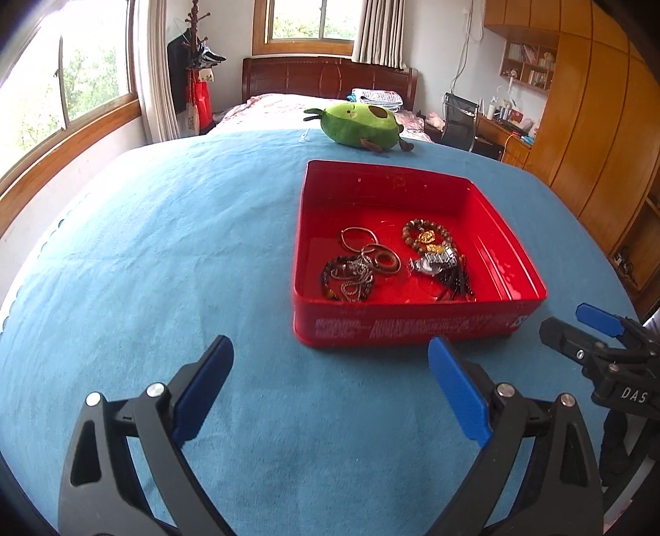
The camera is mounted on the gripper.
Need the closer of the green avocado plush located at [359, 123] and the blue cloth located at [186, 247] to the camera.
the blue cloth
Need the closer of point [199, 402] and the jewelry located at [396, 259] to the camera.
point [199, 402]
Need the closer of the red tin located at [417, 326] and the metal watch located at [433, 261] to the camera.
the red tin
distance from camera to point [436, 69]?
1.920 metres
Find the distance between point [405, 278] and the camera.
0.272 metres
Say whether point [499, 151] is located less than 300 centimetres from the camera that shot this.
yes
